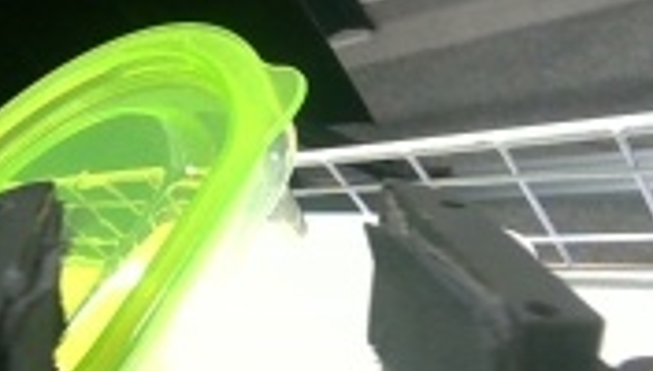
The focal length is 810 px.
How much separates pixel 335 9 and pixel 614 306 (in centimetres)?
177.6

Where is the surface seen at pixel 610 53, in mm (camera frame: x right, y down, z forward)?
(483, -231, 1560)

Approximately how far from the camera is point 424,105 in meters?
1.704

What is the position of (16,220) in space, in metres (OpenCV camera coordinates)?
(-0.037, 0.004, 0.093)

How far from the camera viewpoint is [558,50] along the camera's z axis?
1634 mm

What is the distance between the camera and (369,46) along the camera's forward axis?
6.376 ft

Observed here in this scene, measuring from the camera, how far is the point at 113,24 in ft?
4.513

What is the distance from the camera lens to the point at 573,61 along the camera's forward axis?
1.592m

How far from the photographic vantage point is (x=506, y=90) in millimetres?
1620

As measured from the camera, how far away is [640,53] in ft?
5.004

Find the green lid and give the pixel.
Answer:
(109, 191)

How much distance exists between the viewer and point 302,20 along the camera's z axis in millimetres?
1357
